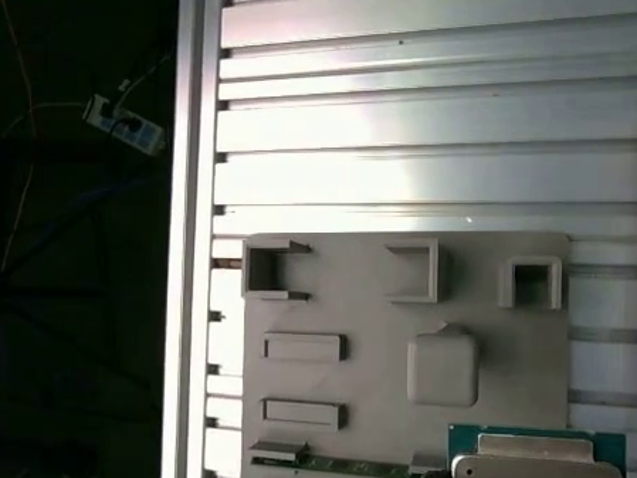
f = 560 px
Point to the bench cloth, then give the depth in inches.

I don't see the bench cloth anywhere in the frame.

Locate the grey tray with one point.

497,349

